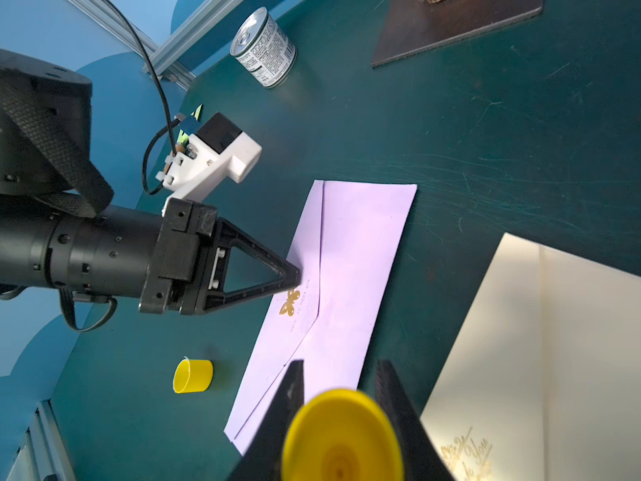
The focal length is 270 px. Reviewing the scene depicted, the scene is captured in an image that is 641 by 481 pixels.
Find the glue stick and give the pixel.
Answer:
(342, 437)

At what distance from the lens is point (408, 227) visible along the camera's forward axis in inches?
7.77

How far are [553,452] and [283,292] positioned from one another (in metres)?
0.20

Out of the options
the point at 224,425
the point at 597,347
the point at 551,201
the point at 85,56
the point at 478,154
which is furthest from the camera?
the point at 85,56

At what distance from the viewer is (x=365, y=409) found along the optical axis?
0.07 m

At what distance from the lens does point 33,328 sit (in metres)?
0.52

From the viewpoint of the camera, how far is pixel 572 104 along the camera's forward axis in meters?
0.15

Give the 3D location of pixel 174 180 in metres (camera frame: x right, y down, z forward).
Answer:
(-0.112, -0.044, 0.211)

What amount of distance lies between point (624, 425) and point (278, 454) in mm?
143

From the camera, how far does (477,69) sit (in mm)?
202

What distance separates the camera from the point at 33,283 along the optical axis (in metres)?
0.17

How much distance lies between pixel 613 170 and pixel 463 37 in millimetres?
158

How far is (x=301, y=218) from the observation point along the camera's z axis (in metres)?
0.27

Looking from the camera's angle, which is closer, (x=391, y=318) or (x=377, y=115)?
(x=391, y=318)

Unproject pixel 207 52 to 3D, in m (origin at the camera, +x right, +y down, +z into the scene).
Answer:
(-0.259, -0.403, 0.608)

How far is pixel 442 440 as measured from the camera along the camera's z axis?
147 millimetres

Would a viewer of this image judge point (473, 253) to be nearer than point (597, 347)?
No

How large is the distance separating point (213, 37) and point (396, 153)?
567mm
